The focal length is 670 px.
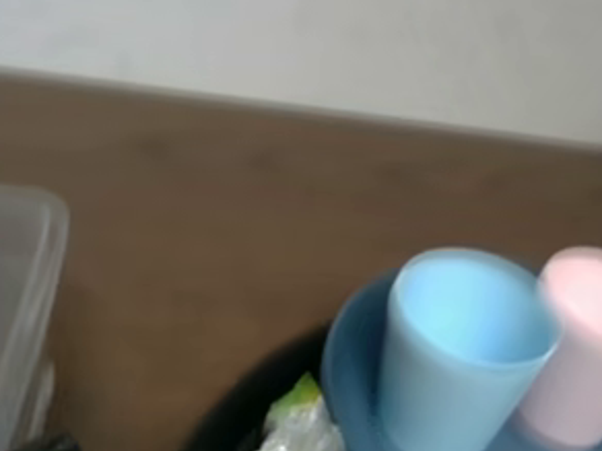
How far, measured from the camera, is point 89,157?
20.02 inches

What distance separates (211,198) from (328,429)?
24.3 centimetres

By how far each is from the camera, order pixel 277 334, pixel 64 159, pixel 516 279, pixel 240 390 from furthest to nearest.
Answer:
pixel 64 159
pixel 277 334
pixel 240 390
pixel 516 279

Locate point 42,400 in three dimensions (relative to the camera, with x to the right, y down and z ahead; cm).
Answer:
(-11.0, 7.6, 30.9)

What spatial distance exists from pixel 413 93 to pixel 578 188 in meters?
0.179

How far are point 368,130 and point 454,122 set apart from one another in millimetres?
97

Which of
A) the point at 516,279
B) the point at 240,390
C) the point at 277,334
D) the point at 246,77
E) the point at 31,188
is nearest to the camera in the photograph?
the point at 516,279

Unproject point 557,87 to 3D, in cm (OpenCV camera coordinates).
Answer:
(25.4, -13.7, 63.4)

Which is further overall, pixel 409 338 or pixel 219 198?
pixel 219 198

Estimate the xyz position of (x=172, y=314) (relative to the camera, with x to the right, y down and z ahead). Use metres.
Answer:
(-0.070, 0.050, 0.390)

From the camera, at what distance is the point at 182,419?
0.332 meters

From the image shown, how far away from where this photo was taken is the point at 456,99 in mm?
638

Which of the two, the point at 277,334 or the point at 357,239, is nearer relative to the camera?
the point at 277,334

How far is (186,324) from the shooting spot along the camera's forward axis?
0.384 meters

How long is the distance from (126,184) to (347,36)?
0.239m

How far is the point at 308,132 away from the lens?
59.8 centimetres

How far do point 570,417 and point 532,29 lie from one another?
40.8cm

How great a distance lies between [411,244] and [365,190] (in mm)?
71

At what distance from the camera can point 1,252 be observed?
1.002 ft

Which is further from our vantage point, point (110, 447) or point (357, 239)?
point (357, 239)

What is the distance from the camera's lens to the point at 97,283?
403 mm

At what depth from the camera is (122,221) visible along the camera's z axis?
17.87 inches

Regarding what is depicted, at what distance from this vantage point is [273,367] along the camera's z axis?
346mm
